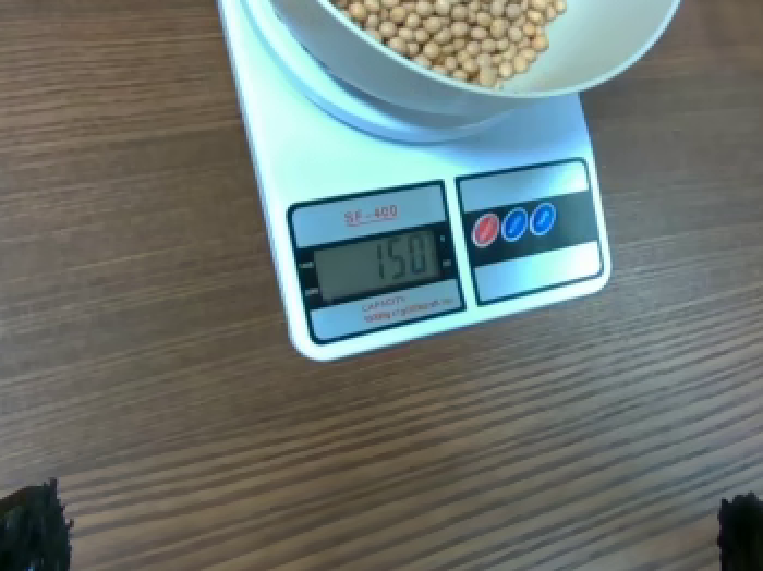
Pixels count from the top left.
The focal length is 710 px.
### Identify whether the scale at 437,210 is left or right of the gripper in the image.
Right

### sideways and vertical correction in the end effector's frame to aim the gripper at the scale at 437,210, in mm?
10 millimeters to the right, 31 millimeters down

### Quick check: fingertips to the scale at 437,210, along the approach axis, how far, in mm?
About 206 millimeters

